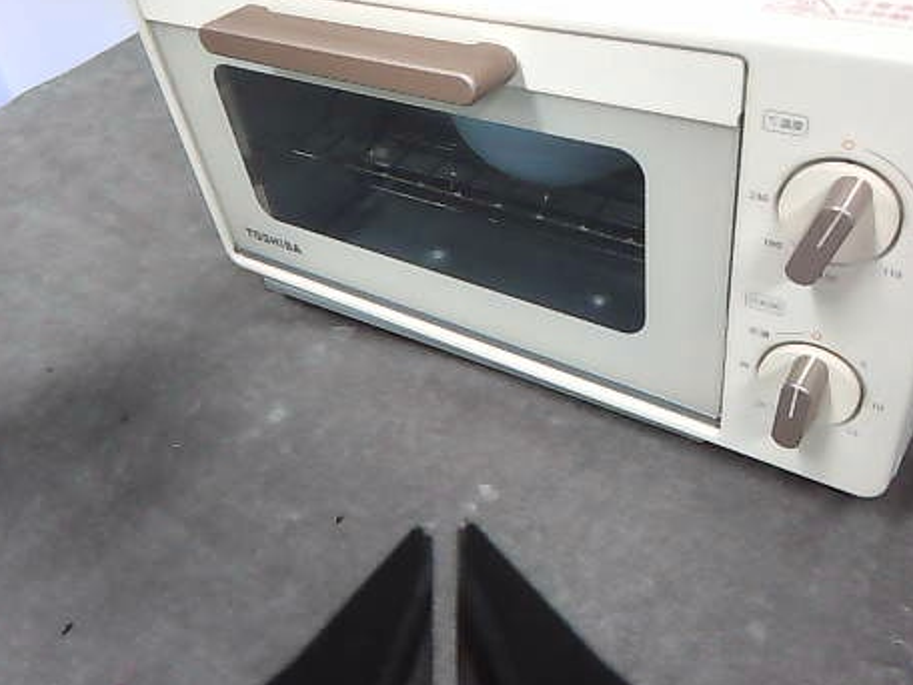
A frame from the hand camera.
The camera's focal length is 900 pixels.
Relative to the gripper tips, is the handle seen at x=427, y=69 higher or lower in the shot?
Higher.
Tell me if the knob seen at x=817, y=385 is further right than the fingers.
Yes.
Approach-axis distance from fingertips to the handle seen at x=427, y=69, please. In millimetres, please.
216 millimetres.
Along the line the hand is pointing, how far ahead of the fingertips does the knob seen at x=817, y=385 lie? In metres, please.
0.180 metres.
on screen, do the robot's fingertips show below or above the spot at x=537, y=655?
Above.
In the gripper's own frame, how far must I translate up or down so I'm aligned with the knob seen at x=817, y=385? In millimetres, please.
56 millimetres down.
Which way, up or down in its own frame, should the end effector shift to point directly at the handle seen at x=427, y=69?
Up.
